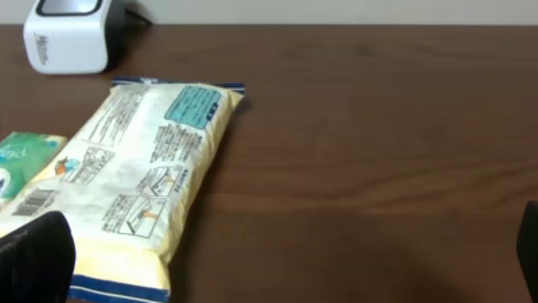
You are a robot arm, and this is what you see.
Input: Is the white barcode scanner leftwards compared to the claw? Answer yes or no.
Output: Yes
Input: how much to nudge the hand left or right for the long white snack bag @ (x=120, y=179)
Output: My estimate is 114 mm to the left.
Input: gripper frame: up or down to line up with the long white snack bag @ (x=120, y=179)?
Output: Go down.
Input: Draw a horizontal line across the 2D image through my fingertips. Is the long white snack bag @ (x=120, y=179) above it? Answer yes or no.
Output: Yes.
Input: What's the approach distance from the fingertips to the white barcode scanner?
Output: Approx. 378 mm.
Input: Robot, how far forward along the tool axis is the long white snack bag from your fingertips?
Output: 169 mm from the fingertips.
